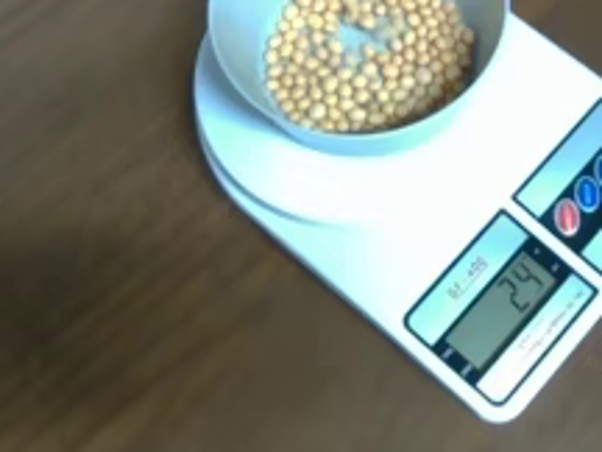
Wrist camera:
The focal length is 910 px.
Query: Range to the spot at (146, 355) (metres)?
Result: 0.414 metres
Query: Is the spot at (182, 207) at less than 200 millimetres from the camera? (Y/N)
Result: N
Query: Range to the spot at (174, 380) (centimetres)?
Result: 40.8 centimetres
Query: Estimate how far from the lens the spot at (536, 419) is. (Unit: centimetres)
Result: 37.6 centimetres
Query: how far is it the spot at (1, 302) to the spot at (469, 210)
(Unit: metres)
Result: 0.217 metres
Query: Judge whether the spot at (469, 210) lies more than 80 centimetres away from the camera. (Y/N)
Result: N
